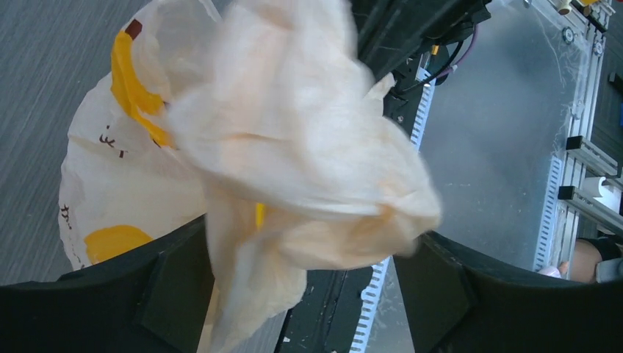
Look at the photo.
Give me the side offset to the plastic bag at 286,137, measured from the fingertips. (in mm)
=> Left by 4 mm
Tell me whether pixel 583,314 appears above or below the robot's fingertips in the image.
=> Below
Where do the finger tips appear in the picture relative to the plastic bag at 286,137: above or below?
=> Below
